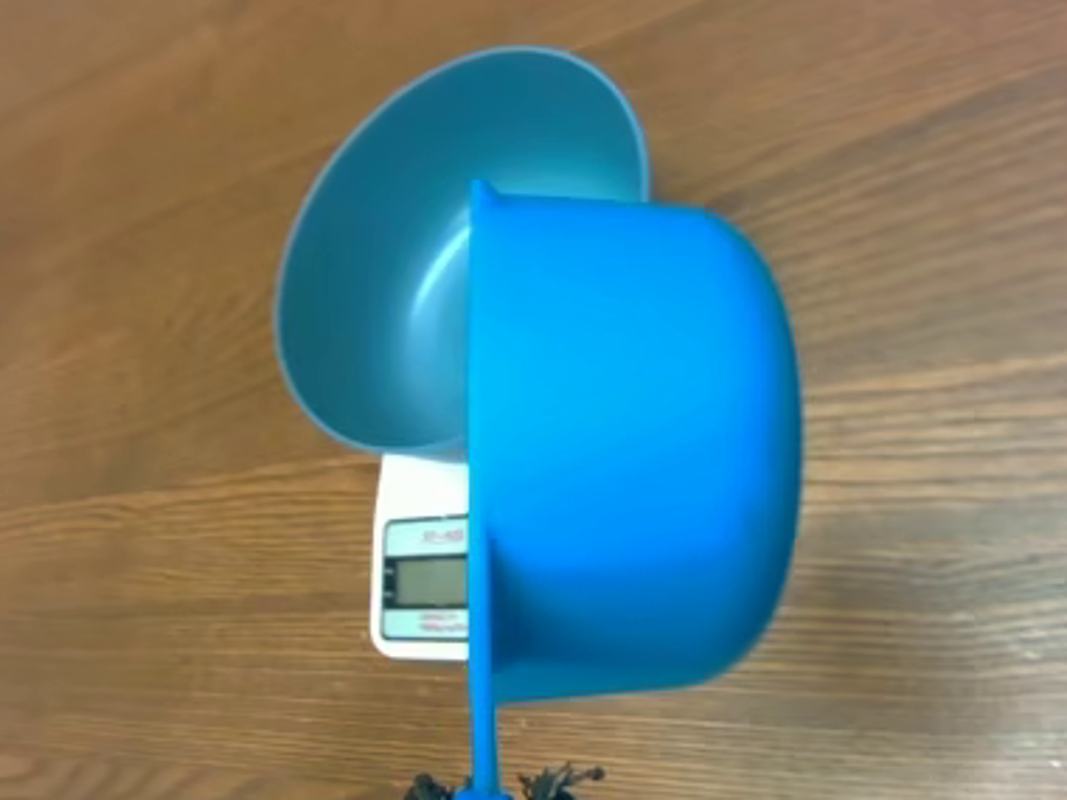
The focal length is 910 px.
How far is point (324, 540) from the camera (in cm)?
47.0
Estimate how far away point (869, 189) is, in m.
0.375
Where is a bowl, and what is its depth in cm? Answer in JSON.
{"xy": [515, 116], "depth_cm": 37.6}
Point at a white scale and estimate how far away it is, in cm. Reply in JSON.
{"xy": [422, 492], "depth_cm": 41.7}
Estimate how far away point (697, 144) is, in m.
0.423
